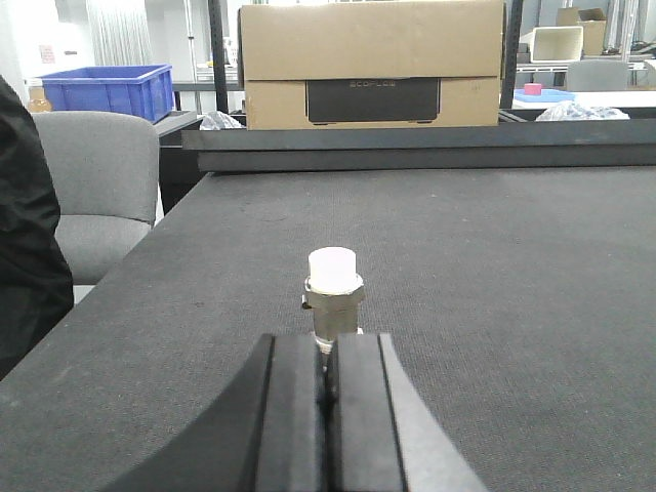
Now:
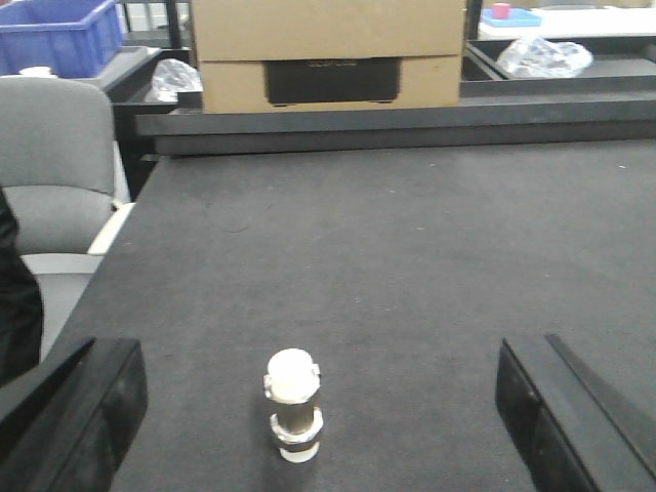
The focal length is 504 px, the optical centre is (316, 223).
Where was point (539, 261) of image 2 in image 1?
[598, 245]
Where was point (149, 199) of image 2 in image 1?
[189, 201]
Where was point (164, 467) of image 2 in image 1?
[187, 387]
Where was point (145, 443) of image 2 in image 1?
[168, 367]
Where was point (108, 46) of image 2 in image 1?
[159, 109]
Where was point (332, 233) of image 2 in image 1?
[372, 222]
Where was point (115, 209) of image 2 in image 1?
hidden
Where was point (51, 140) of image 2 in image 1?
[99, 170]
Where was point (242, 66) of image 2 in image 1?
[285, 85]
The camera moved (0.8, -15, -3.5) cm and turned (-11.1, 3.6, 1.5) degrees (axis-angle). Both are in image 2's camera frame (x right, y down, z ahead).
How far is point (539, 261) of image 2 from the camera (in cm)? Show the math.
In image 1: (598, 245)
Lens distortion: small
With the camera's turn undone = (598, 245) rotated by (11.1, -3.6, -1.5) degrees = (560, 141)
Disparity in y = 141 - 261 = -120 px
Pixels from centre = 141 - 223 = -82 px
Depth = (focal length * move down - pixels from centre * move ahead) / disparity = (504 * (-15) - (-82) * (-3.5)) / (-120) = (-7560 - 287) / (-120) = -7847 / (-120) = 65.4 cm
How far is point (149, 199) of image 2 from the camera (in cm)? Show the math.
In image 1: (189, 201)
Lens distortion: small
With the camera's turn undone = (189, 201) rotated by (11.1, -3.6, -1.5) degrees = (149, 104)
Disparity in y = 104 - 199 = -95 px
Pixels from centre = 104 - 223 = -119 px
Depth = (focal length * move down - pixels from centre * move ahead) / disparity = (504 * (-15) - (-119) * (-3.5)) / (-95) = (-7560 - 416.5) / (-95) = -7976.5 / (-95) = 84.0 cm
